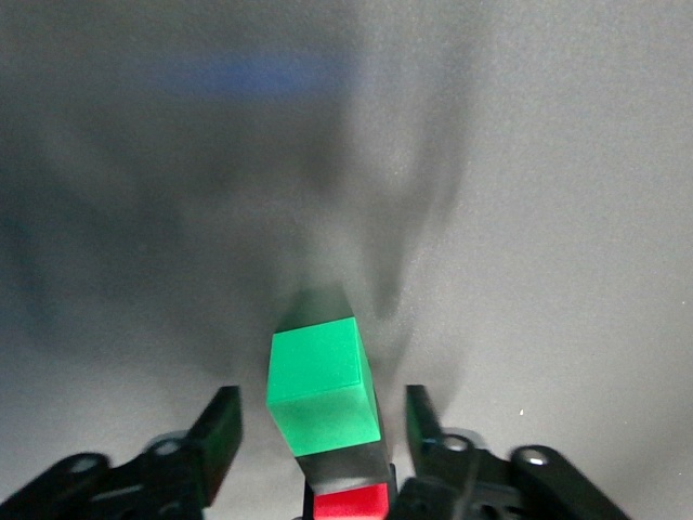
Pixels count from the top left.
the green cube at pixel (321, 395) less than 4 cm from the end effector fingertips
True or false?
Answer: True.
